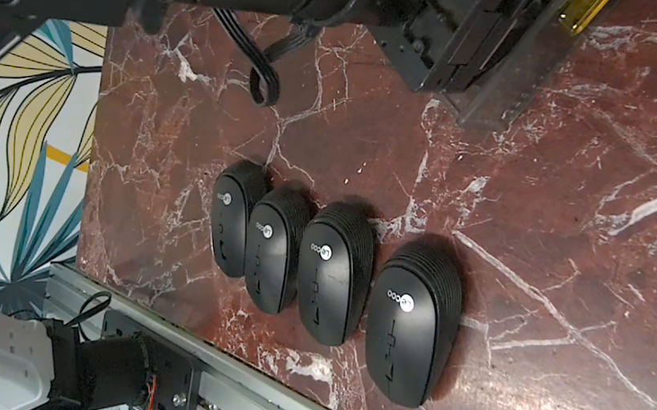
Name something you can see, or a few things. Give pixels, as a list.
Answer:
- clear drawer (526,71)

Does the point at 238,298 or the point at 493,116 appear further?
the point at 238,298

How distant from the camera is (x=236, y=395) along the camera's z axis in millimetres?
506

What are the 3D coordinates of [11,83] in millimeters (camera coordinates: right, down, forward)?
(-434, -160, 769)

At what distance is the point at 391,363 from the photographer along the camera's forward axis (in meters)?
0.357

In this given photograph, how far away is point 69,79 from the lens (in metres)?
0.815

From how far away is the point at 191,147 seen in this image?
0.588m

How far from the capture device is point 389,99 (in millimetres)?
399

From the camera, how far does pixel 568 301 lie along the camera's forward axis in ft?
0.986

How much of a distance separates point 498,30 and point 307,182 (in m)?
0.248

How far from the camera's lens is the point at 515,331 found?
1.058 feet

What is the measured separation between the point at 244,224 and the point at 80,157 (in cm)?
47.8

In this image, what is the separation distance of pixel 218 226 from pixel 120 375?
0.182m

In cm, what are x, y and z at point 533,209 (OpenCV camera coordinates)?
(12.3, 0.2, 31.6)

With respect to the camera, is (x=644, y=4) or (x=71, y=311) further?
(x=71, y=311)

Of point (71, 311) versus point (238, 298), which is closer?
point (238, 298)

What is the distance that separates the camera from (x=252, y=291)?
0.472m

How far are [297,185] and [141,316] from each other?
28.1 cm
